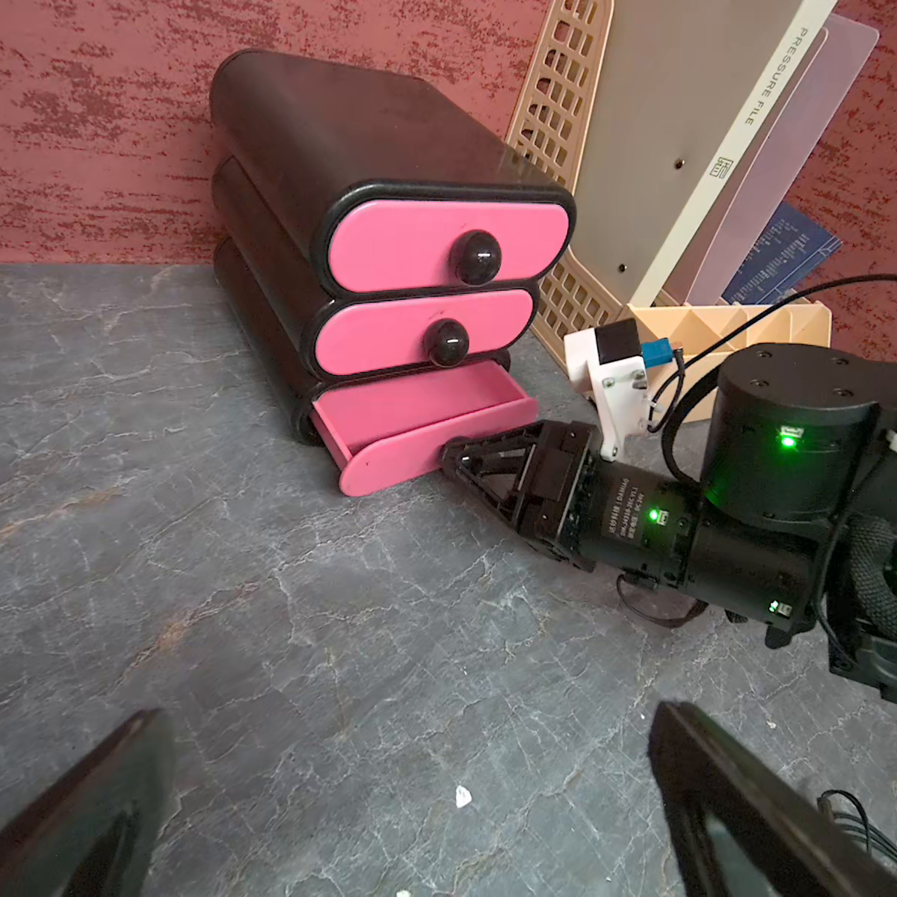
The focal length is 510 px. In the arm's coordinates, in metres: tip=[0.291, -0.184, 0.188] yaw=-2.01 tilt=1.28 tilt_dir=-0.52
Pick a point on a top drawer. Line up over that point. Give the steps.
Top drawer: at (401, 197)
Spot straight below the gripper: (306, 882)
Gap right in the image ≈ -0.007 m (as if seen from straight overhead; perspective puts the point's pixel right of the landing spot)
Gap up in the image ≈ 0.242 m
Image right, in the arm's axes = (cos(yaw), sin(yaw)) = (cos(-2.01), sin(-2.01)) = (-0.425, -0.905)
Image up, in the arm's axes = (-sin(yaw), cos(yaw)) = (0.905, -0.425)
Move = gap right × image right + gap up × image up = -0.007 × (-0.425, -0.905) + 0.242 × (0.905, -0.425) = (0.222, -0.097) m
New position = tip + move = (0.291, -0.184) + (0.222, -0.097) = (0.513, -0.281) m
Length of the move = √(0.222² + (-0.097)²) = 0.242 m
Already lined up (within 0.02 m)? 0.242 ≥ 0.02, so no
